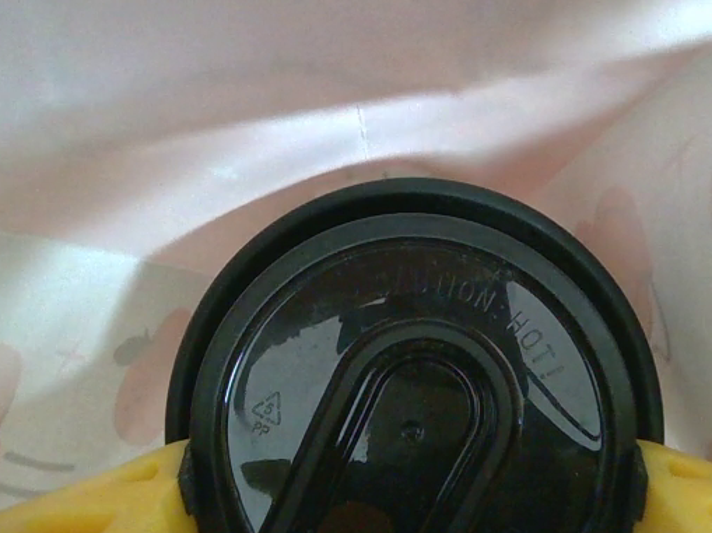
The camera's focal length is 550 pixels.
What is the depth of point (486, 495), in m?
0.086
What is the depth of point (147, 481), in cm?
7.8
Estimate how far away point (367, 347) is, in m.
0.089
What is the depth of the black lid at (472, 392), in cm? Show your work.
True size ≈ 8.4 cm
Edges: (169, 394), (657, 391)
Size in pixels = sqrt((657 - 169)^2 + (394 - 391)^2) = 488 px
Distance from the camera = focal length * true size / size in pixels = 550 * 8.4 / 488 = 9.5 cm
